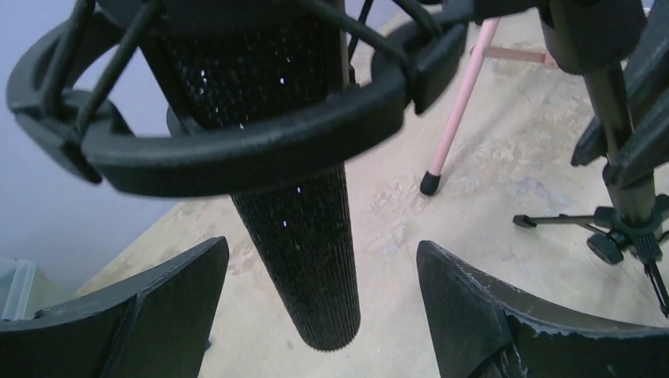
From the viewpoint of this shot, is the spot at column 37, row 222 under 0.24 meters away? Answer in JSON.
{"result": false}
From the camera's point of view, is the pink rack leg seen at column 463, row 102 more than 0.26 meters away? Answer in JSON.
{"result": true}
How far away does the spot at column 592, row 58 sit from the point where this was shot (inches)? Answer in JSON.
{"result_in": 3.8}
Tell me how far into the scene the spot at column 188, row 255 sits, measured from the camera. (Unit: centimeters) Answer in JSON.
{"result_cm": 11.9}
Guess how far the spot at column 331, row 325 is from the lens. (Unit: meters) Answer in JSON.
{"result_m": 0.174}
